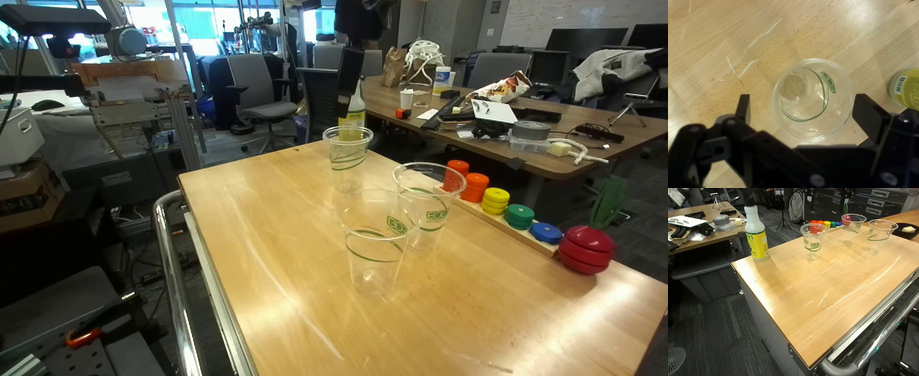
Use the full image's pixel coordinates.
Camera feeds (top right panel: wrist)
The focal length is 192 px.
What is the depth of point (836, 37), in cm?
31.4
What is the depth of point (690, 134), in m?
0.100
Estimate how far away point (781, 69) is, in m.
0.315
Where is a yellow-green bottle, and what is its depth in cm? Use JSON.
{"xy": [916, 90], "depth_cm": 28.4}
